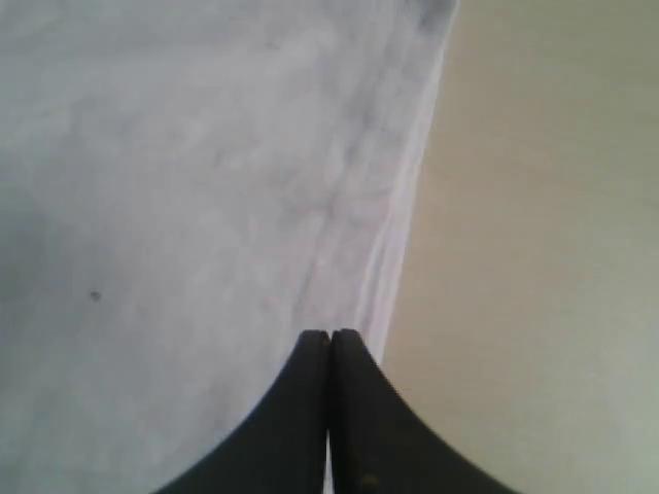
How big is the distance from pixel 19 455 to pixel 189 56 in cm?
15.2

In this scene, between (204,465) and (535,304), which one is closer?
(204,465)

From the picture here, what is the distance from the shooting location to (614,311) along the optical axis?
0.200 m

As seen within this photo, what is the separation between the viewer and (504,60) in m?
0.209

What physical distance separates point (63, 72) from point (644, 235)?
0.763ft

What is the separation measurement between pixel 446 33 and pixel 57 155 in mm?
155

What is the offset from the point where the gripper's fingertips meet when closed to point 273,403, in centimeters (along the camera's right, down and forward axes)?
(-0.8, -0.3, -3.7)

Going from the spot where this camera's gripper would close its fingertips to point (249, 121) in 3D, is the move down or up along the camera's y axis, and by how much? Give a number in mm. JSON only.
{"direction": "up", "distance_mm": 72}

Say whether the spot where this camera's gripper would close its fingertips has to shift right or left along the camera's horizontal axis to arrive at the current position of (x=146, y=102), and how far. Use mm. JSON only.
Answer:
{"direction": "left", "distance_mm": 67}

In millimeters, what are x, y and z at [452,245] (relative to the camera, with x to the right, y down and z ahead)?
(48, 7, 195)

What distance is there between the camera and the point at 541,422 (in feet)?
0.614

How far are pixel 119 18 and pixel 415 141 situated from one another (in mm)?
122

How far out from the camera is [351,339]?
110 millimetres

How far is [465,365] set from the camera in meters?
0.185

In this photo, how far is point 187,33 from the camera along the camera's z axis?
0.195 meters

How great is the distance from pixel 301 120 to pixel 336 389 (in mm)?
124

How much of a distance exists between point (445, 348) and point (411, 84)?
0.337ft

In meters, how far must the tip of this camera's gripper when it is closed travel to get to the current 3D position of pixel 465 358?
0.084

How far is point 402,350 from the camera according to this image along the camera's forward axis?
7.30 inches

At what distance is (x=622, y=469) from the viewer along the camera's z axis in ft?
0.642

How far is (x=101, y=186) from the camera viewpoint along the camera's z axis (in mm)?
185

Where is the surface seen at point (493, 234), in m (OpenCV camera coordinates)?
(0.065, 0.003, 0.198)

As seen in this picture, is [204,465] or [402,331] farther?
[402,331]

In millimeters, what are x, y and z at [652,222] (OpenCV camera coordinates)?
(131, -2, 207)
